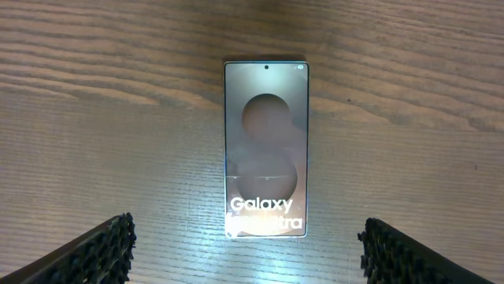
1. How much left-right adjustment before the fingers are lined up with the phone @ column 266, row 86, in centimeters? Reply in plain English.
Probably 1.1 cm to the right.
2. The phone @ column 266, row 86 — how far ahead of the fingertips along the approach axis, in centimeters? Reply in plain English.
15.8 cm.
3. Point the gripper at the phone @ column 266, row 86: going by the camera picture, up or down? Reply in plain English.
Move the hand up.
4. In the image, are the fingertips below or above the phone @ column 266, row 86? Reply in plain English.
In the image, the fingertips are below the phone @ column 266, row 86.
